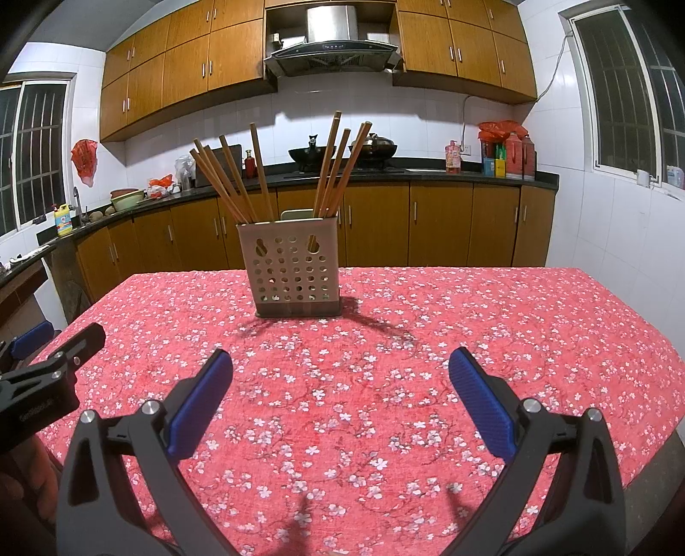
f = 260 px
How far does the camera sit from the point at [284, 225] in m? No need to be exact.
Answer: Depth: 0.3 m.
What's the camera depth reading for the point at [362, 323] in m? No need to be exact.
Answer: I'd say 0.4 m.
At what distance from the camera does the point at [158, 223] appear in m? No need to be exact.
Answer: 1.4 m, roughly.
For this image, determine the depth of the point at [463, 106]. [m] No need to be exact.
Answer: That's 1.6 m.
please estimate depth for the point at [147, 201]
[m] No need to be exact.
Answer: Looks like 1.6 m.
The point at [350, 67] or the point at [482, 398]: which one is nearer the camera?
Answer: It's the point at [482, 398].
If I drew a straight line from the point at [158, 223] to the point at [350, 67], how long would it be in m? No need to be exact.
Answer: Best guess: 1.8 m.
